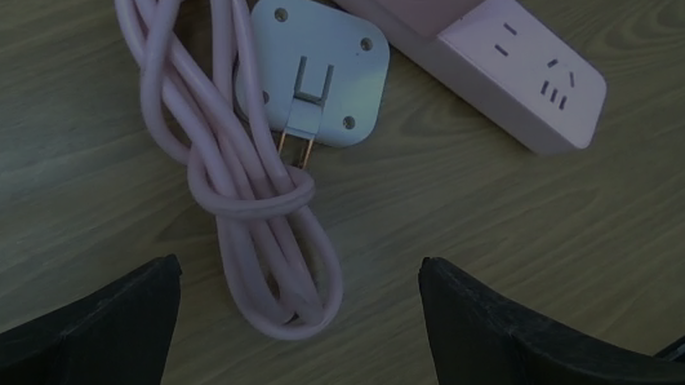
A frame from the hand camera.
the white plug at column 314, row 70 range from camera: 8.5 inches
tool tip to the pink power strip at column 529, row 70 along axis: 4.5 inches
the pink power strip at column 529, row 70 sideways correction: right: 4.1 inches
